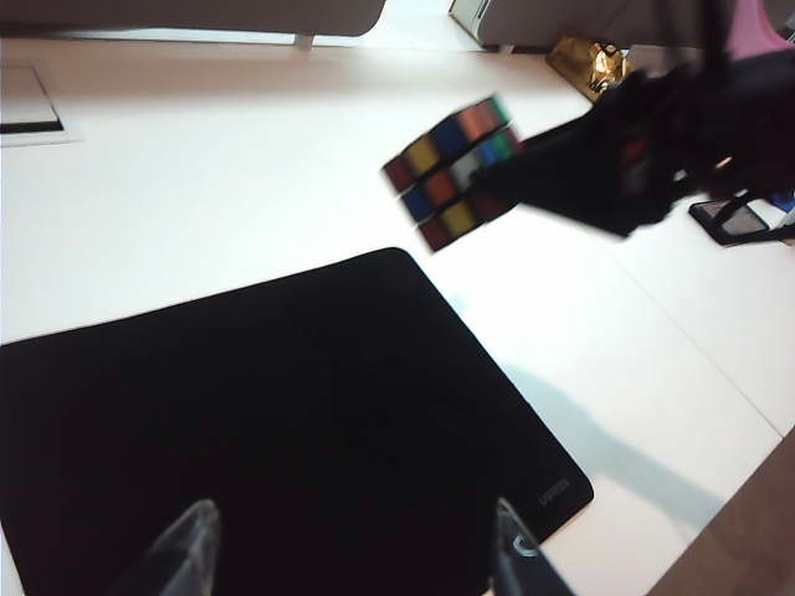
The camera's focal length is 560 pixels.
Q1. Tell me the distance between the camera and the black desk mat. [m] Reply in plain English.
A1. The black desk mat is at a depth of 0.410 meters.

